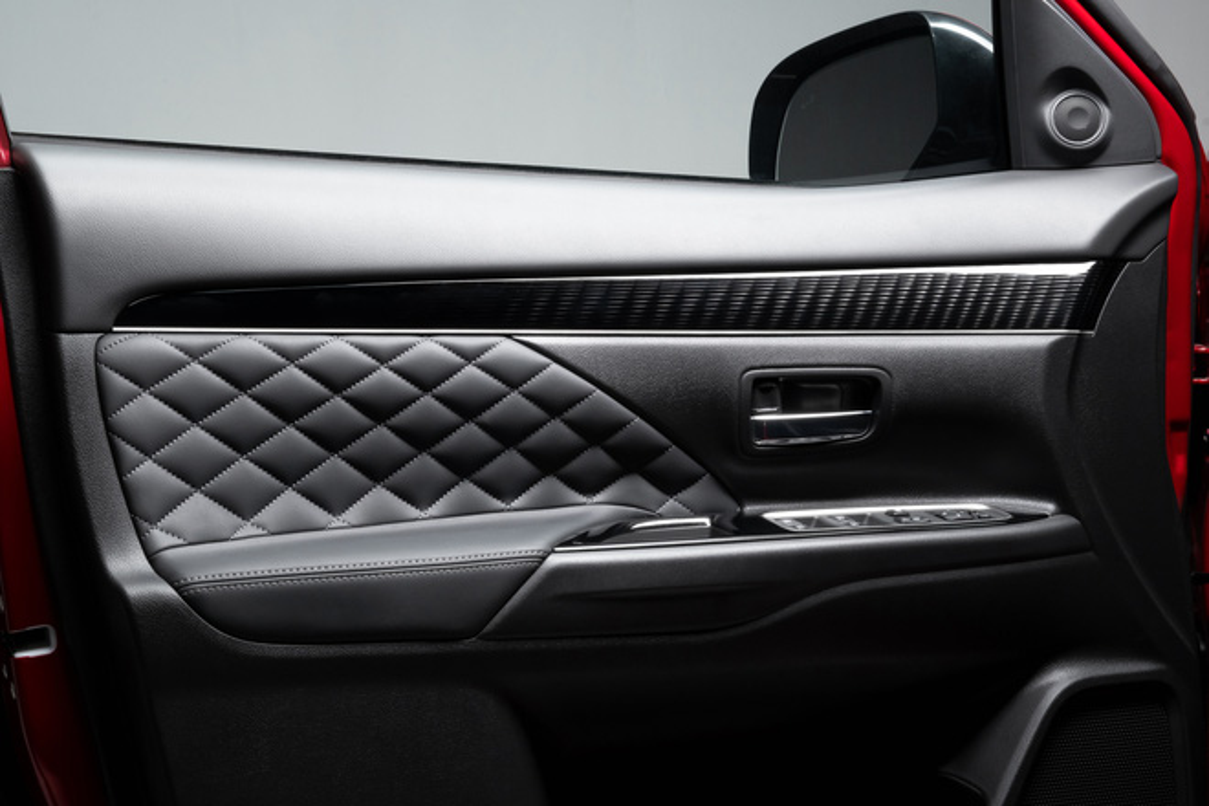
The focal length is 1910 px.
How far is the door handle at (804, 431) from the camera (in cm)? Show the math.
Opposite edges: (750, 431), (873, 426)
Physical span ≈ 10.0 cm
Span in the image = √((873 - 750)² + (431 - 426)²) = 123 px
Depth = focal length × physical span / span in the image = 1910 × 10.0 / 123 = 155.3 cm
